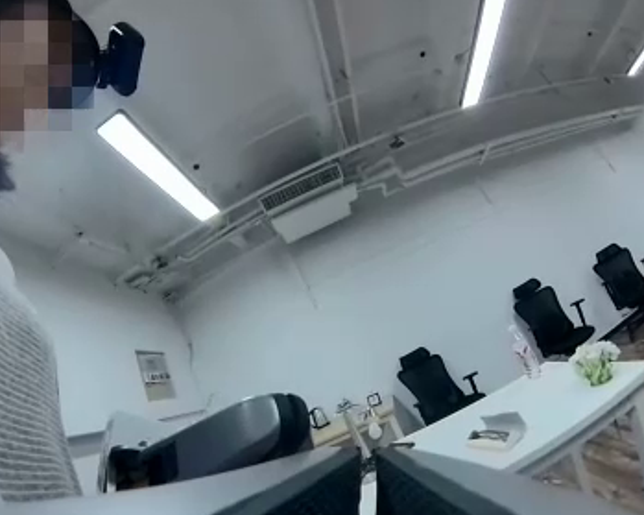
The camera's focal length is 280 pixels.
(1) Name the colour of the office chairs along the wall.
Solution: Black
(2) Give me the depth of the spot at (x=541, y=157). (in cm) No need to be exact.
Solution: approximately 315 cm
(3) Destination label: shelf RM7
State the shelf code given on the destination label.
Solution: RM7
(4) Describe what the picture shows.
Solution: A tilted, low-angle view of a white room with black office chairs, a white table holding flowers and a bottle, strip lights on the ceiling, and part of a person at the left edge.
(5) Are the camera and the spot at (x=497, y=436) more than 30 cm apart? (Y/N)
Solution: Y
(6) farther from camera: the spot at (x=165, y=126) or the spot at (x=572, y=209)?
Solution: the spot at (x=572, y=209)
